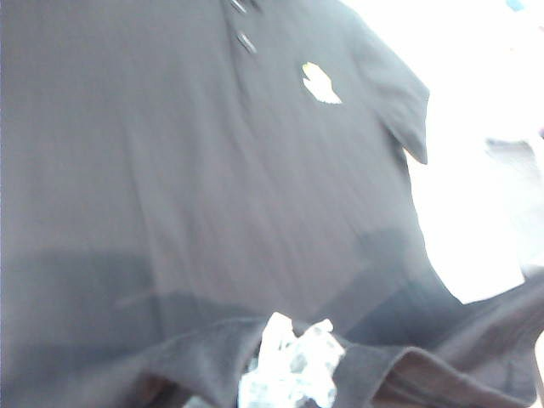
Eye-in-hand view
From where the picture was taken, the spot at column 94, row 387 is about 22.8 cm away.
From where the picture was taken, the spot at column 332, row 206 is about 41.7 cm away.
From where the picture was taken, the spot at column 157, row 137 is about 30.9 cm away.
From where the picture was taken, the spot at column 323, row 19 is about 51.2 cm away.
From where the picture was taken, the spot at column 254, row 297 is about 32.1 cm away.
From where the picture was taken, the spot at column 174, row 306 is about 27.7 cm away.
